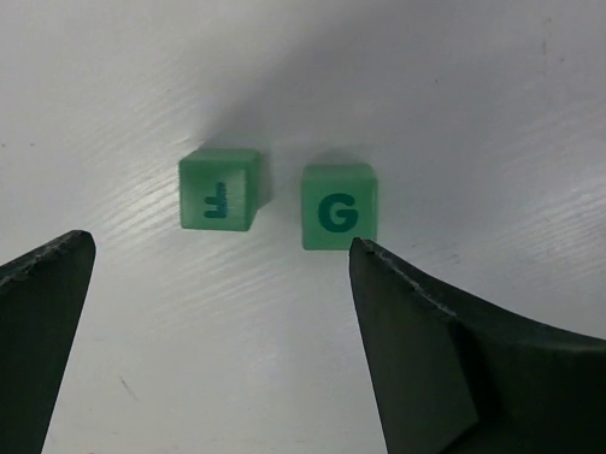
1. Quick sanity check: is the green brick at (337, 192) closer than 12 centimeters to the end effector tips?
yes
